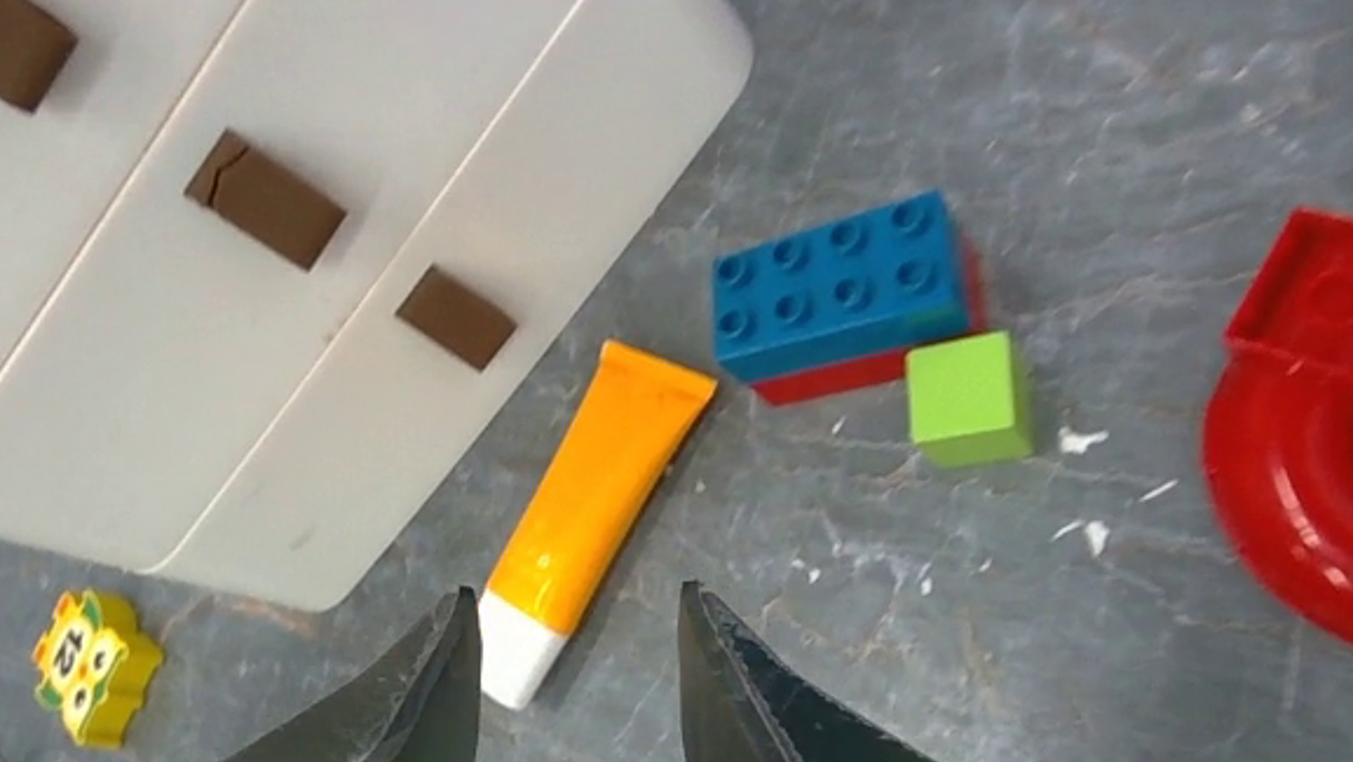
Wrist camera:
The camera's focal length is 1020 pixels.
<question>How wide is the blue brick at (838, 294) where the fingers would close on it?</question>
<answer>1.4in or so.</answer>
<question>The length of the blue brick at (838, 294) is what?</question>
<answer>around 2.5in</answer>
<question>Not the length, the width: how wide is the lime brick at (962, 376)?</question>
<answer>Maybe 1.1in.</answer>
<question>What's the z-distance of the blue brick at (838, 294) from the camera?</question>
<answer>Roughly 10.1in.</answer>
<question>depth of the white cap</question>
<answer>That's 12.3in.</answer>
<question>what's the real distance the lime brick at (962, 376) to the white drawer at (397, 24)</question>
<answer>I get 6.9in.</answer>
